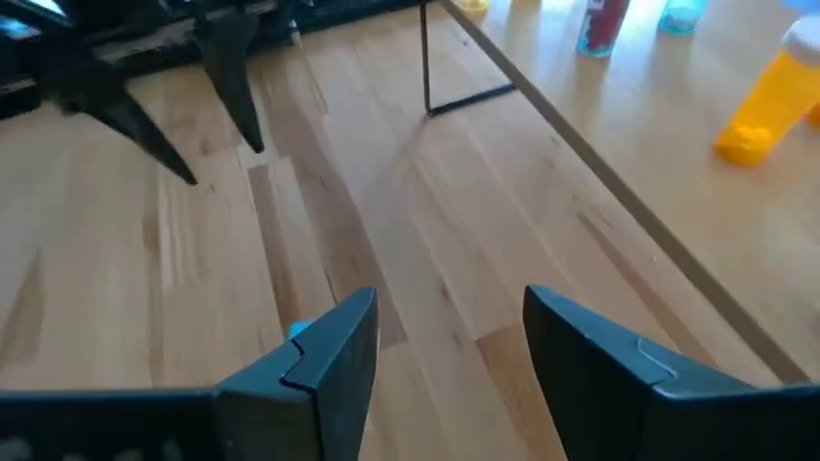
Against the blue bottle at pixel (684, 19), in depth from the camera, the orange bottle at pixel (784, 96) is closer.
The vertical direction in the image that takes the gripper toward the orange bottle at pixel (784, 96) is up.
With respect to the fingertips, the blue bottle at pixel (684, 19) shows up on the right side of the frame.
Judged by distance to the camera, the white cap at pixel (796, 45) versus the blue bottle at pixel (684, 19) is closer.
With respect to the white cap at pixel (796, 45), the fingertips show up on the left side of the frame.
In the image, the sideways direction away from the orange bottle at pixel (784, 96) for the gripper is left.
